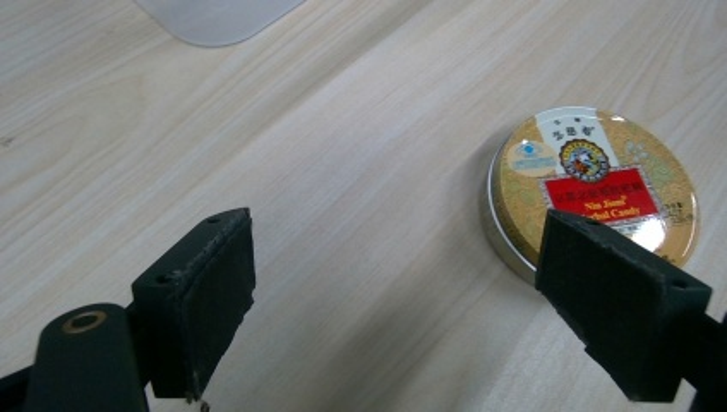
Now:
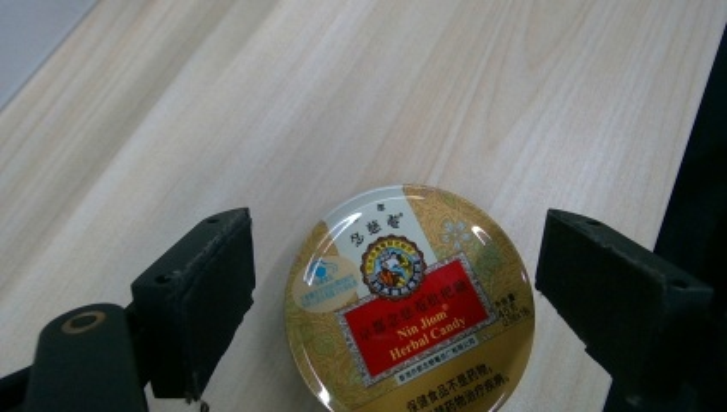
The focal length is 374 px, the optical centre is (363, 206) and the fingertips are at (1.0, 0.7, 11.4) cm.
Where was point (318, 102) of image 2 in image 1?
[511, 60]
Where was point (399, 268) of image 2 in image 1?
[589, 162]
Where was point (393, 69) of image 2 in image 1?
[572, 51]
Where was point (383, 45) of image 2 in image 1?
[566, 33]
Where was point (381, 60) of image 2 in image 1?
[563, 43]
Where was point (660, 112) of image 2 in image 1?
out of view
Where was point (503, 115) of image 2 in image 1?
[661, 101]
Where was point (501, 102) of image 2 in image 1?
[659, 92]
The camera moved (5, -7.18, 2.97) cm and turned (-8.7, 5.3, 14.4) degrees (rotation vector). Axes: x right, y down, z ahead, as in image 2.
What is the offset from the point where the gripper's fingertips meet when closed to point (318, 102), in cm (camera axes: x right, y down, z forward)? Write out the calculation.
Same point in image 1: (511, 60)
Lens distortion: small
With the camera's turn undone = (511, 60) rotated by (8.7, -5.3, -14.4) degrees = (433, -35)
Disparity in y = -35 - 102 = -137 px
Pixels from centre = -35 - 206 = -241 px
Depth = (focal length × move down - pixels from centre × move ahead) / disparity = (374 × (-7.18) - (-241) × 2.97) / (-137) = (-2685.32 - (-715.77)) / (-137) = -1969.55 / (-137) = 14.4 cm
Right of the camera = (x - centre x) × depth / focal length = (318 - 363) × 14.4 / 374 = -1.7 cm
Down from the camera = (y - centre y) × depth / focal length = (102 - 206) × 14.4 / 374 = -4.0 cm
Offset = (right, down, depth) - fingertips = (-1.7, -4.0, 14.4) - (1.0, 0.7, 11.4) = (-2.7, -4.7, 3.0) cm
Between the fingers? no
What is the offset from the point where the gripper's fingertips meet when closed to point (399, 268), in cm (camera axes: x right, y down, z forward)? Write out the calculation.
Same point in image 1: (589, 162)
Lens distortion: small
With the camera's turn undone = (589, 162) rotated by (8.7, -5.3, -14.4) degrees = (528, 56)
Disparity in y = 56 - 268 = -212 px
Pixels from centre = 56 - 206 = -150 px
Depth = (focal length × move down - pixels from centre × move ahead) / disparity = (374 × (-7.18) - (-150) × 2.97) / (-212) = (-2685.32 - (-445.5)) / (-212) = -2239.82 / (-212) = 10.6 cm
Right of the camera = (x - centre x) × depth / focal length = (399 - 363) × 10.6 / 374 = 1.0 cm
Down from the camera = (y - centre y) × depth / focal length = (268 - 206) × 10.6 / 374 = 1.8 cm
Offset = (right, down, depth) - fingertips = (1.0, 1.8, 10.6) - (1.0, 0.7, 11.4) = (0.0, 1.1, -0.8) cm
Between the fingers? yes
